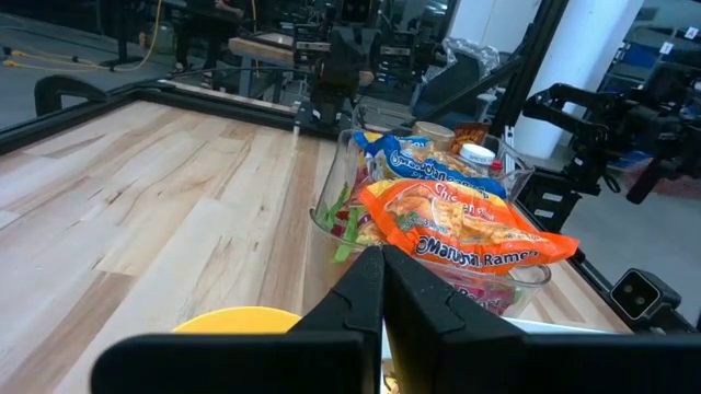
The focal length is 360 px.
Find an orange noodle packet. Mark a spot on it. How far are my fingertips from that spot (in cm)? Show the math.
Where the fingertips would meet: at (385, 262), depth ≈ 11.0 cm
Orange noodle packet: at (449, 222), depth ≈ 26.1 cm
Forward = object depth − fingertip depth = 26.1 − 11.0 = 15.1 cm
Right of the fingertips ≈ 6.1 cm
Down from the fingertips ≈ -0.2 cm
Distance = √(forward² + right² + down²) = √(15.1² + 6.1² + (-0.2)²) = 16.3 cm
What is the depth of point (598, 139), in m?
0.750
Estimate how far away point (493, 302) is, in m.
0.249
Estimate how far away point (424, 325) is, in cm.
6.5
